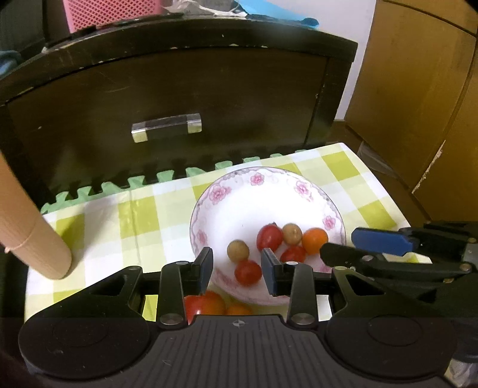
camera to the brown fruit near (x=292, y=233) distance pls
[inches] I'd estimate 9.9 in.
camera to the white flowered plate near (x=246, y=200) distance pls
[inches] I'd estimate 11.7 in.
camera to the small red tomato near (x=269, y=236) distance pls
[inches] I'd estimate 9.6 in.
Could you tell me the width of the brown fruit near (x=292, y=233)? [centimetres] 2.3 cm or so.
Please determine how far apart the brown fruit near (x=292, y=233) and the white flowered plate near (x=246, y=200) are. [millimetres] They're about 80 mm apart.
